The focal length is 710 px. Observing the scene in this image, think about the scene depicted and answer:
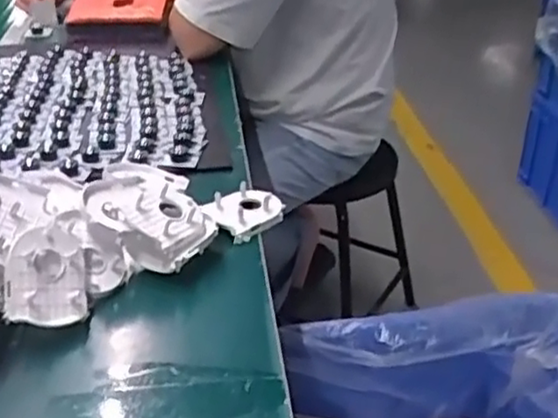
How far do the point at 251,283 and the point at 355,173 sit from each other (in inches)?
27.89

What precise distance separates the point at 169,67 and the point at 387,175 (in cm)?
49.6

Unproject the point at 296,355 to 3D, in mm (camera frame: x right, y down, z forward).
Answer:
(19, 163, 784)

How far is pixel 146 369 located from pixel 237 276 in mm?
133

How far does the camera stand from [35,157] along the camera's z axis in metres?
0.774

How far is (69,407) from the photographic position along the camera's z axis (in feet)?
1.667

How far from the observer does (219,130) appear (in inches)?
33.62

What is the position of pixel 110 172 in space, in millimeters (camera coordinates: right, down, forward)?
(-175, -38, 724)

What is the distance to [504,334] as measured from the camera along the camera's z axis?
2.566ft

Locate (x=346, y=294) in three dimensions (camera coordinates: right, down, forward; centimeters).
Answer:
(16.0, 20.4, 168.1)

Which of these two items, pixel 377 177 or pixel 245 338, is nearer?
pixel 245 338

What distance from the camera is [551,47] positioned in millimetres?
1565

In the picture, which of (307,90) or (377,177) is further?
(377,177)

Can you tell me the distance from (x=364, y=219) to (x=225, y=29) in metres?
0.621

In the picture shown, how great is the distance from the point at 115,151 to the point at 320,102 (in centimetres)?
47.2

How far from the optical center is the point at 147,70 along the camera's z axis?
3.286 feet

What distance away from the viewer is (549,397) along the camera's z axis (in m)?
0.772

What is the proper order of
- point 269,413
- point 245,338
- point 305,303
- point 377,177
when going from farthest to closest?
1. point 305,303
2. point 377,177
3. point 245,338
4. point 269,413

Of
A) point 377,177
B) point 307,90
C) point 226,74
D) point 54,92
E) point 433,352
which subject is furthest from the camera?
point 377,177

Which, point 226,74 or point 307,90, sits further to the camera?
point 307,90

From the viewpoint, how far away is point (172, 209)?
2.146ft

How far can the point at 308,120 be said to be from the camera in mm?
1203

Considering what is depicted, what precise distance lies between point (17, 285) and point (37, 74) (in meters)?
0.521
